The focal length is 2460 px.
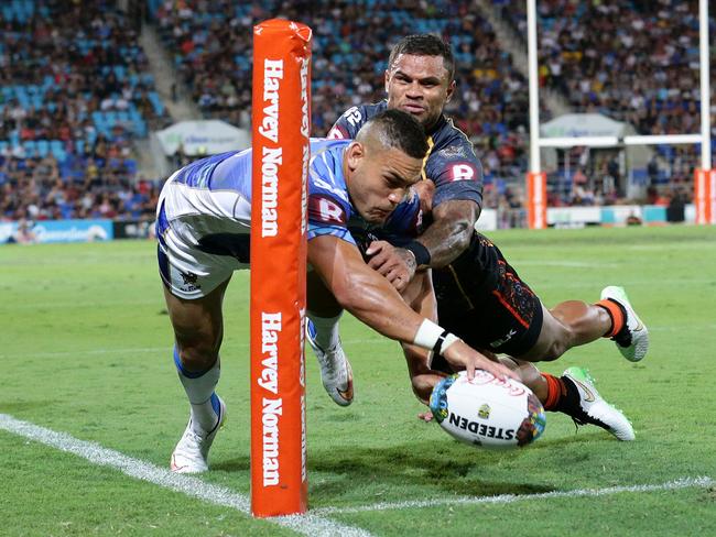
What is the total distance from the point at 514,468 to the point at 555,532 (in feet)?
8.41

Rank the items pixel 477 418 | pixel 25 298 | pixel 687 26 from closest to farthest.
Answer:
pixel 477 418, pixel 25 298, pixel 687 26

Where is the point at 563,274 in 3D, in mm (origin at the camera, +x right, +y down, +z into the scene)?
(2844, 84, 34000)

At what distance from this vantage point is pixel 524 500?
9422 mm

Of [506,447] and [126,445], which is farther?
[126,445]

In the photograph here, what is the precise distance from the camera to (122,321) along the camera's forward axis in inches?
1005

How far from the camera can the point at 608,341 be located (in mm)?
21047

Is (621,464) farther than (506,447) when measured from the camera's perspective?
Yes

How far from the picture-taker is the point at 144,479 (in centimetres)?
1066

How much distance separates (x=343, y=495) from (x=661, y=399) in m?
5.17

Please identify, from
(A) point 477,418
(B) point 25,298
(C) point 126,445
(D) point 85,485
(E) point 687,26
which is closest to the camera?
(A) point 477,418

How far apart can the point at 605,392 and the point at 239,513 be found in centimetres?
663

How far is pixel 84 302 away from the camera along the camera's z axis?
3022cm

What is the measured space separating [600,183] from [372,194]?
2350 inches

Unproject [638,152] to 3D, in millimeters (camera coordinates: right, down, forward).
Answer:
(8005, -3318, 70125)

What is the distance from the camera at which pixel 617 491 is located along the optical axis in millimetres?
9687

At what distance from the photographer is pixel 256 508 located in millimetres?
8945

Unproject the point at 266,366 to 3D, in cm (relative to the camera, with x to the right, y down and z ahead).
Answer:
(-33, 35, 880)

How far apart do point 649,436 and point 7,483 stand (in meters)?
3.48

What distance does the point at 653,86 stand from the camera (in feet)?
245

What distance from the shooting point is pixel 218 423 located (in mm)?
11641

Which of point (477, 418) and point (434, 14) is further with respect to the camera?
point (434, 14)

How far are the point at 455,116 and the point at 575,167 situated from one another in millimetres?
4889
